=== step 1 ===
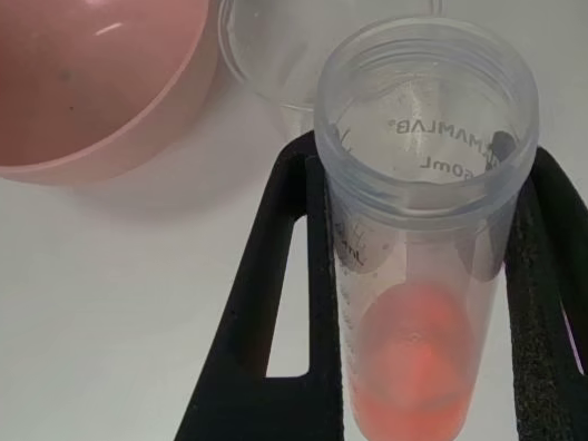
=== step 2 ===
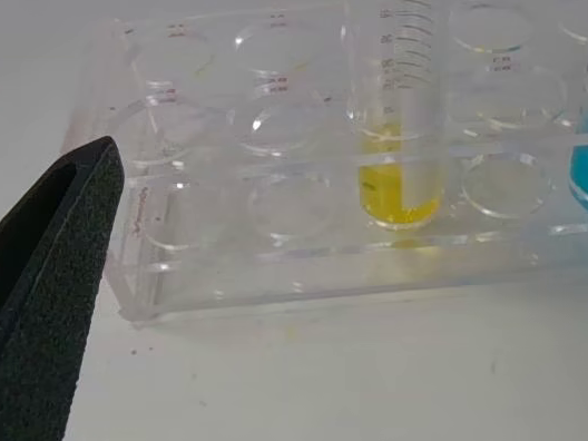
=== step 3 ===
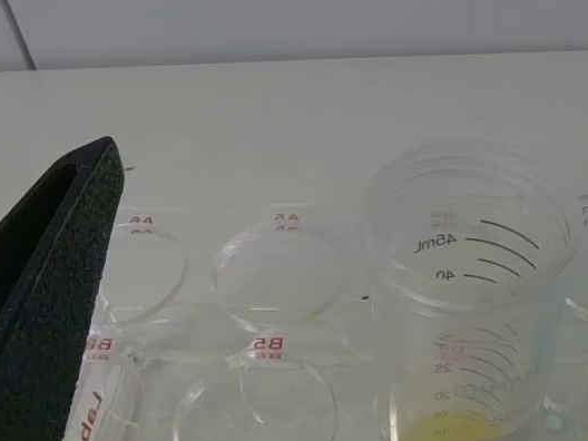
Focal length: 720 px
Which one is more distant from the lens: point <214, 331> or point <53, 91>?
point <53, 91>
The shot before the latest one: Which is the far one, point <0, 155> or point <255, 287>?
point <0, 155>
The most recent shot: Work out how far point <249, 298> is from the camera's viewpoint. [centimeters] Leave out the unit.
25.4
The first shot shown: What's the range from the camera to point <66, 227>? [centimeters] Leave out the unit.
37.9
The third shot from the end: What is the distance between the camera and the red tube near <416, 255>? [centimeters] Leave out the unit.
10.9
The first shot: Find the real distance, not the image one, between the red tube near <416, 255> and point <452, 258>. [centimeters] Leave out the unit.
0.6
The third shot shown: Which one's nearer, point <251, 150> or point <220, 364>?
point <220, 364>
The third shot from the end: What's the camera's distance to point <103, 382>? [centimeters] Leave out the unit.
34.7
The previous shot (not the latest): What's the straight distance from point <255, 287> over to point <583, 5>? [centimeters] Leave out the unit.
23.7
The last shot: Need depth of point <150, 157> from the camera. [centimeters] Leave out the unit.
31.8
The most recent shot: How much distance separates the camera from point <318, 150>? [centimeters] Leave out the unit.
30.9
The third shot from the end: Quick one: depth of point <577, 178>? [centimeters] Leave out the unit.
31.9
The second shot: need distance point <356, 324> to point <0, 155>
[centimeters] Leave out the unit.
18.7
